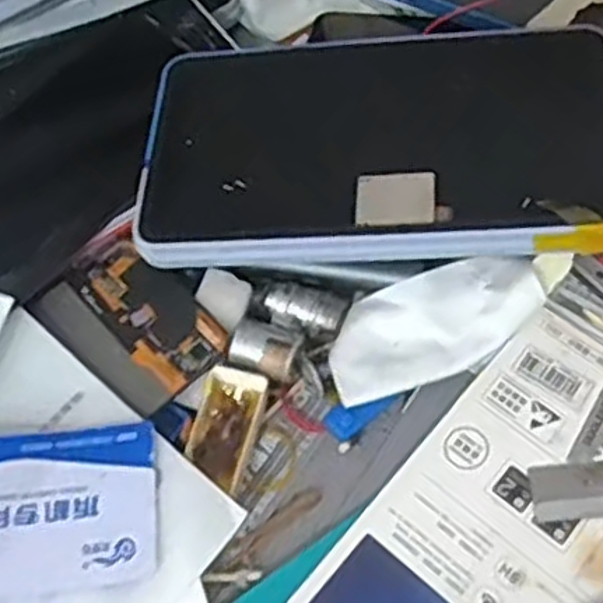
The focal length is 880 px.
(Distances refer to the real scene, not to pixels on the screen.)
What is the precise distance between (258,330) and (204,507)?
69mm

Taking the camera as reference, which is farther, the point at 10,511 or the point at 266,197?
the point at 266,197

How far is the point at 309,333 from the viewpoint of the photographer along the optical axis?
1.140ft

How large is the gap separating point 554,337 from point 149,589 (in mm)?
172

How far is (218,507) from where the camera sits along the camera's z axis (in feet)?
1.01

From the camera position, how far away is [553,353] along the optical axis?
335 mm

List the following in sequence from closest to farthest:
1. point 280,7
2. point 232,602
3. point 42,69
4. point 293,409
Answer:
point 232,602, point 293,409, point 42,69, point 280,7

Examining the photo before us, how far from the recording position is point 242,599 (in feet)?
1.01

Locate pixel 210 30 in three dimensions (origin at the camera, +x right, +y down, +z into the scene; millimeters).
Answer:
(-43, -129, 406)

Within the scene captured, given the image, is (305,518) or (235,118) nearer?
(305,518)

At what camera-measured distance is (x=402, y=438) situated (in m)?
0.34

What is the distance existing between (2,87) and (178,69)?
8.4 cm

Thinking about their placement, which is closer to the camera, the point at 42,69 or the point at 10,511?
the point at 10,511

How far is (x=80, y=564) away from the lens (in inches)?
11.94

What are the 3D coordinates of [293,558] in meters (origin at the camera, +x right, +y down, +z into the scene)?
(-0.002, 0.089, 0.316)

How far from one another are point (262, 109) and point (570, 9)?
0.14 m

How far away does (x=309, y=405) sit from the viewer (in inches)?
13.68

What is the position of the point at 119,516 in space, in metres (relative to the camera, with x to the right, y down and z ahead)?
(-0.061, 0.072, 0.310)

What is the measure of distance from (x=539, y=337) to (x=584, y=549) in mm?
80

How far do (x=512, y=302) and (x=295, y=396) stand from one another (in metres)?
0.09

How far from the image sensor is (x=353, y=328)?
34.1 centimetres

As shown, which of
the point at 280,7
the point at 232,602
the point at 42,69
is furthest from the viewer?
the point at 280,7

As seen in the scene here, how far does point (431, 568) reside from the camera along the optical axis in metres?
0.30
